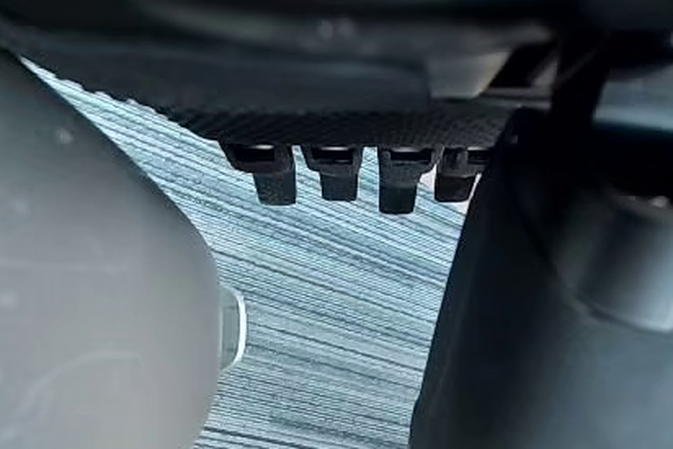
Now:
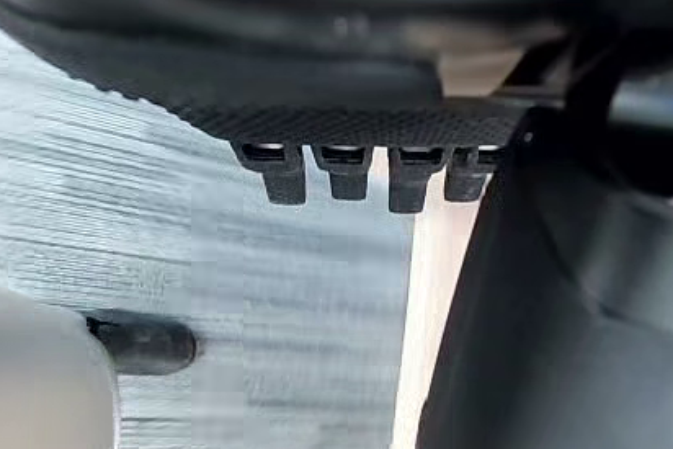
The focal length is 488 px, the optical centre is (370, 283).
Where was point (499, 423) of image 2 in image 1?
on the gripper
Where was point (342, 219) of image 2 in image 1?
[403, 230]
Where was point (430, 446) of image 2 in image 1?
on the gripper
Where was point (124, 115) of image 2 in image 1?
hidden
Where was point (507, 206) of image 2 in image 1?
on the gripper
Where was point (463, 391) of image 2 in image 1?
on the gripper
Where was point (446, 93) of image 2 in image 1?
on the gripper
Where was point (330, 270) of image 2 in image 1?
[383, 283]
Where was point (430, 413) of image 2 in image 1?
on the gripper
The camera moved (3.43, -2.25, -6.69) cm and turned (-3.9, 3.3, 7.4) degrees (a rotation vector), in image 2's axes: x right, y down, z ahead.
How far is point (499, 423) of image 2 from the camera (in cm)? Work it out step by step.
Match in image 1: it moves with the camera, so can't triangulate
Depth ≈ 5.9 cm
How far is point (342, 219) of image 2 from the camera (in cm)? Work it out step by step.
Match in image 1: (403, 230)
Lens distortion: small
Without the rotation = (403, 230) rotated by (3.9, -3.3, -7.4) degrees = (366, 194)
Parallax in y = 194 - 219 = -25 px
Pixels from centre = 194 - 283 = -89 px
Depth = (focal length * move down - pixels from centre * move ahead) / parallax = (488 * (-2.25) - (-89) * (-6.69)) / (-25) = (-1098 - 595.41) / (-25) = -1693.41 / (-25) = 67.7 cm
